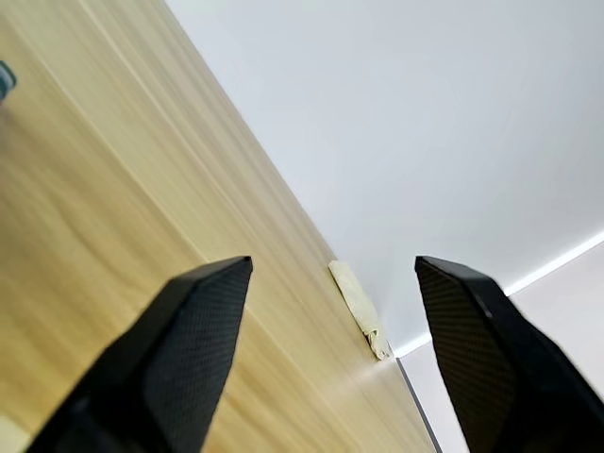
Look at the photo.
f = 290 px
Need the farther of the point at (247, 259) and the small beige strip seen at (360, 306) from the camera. small beige strip seen at (360, 306)
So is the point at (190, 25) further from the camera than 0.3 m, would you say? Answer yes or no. yes
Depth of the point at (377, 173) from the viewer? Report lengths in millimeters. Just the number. 626
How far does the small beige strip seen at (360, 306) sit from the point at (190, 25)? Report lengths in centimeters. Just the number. 59.4
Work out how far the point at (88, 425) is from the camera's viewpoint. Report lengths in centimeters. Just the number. 4.5
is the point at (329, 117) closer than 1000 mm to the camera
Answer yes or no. yes
